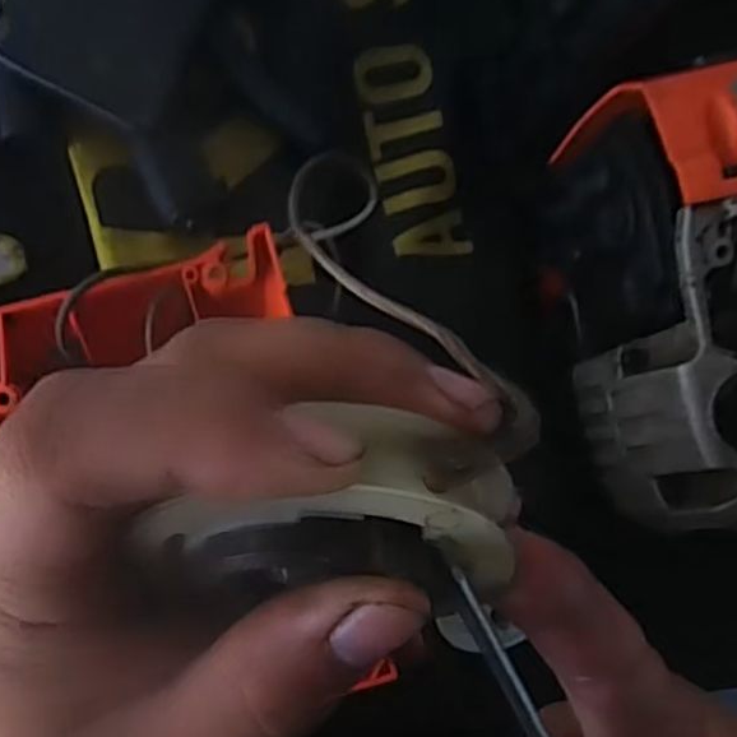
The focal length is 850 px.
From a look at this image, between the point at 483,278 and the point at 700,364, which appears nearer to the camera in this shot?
the point at 700,364

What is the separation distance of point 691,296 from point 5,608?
26.0 cm

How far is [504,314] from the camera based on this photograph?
0.42m

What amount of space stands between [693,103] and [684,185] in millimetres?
32

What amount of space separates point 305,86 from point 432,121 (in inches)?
2.51

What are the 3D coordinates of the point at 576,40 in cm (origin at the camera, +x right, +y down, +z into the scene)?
(8.0, -12.0, 36.5)

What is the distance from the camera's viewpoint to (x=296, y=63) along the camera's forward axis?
17.51 inches

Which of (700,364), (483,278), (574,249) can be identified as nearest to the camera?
(700,364)

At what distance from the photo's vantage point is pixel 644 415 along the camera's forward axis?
0.34 m

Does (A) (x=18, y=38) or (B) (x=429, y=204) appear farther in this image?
(B) (x=429, y=204)

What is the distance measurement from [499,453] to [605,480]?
262mm

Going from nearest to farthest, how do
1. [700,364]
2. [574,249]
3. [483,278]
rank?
[700,364] < [574,249] < [483,278]

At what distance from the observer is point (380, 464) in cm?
13.5

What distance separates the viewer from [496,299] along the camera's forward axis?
16.76 inches

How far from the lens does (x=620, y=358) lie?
352 mm

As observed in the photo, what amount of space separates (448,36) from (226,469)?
38.0 cm

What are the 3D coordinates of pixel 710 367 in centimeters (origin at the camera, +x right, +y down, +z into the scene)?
(12.1, 0.3, 31.2)

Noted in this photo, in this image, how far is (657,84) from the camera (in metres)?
0.34

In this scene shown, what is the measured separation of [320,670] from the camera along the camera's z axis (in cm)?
13.1

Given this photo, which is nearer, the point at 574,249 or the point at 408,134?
the point at 574,249

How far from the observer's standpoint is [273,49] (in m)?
0.44

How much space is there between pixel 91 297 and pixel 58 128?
120mm

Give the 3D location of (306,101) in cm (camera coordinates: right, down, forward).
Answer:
(-3.0, -12.0, 43.7)
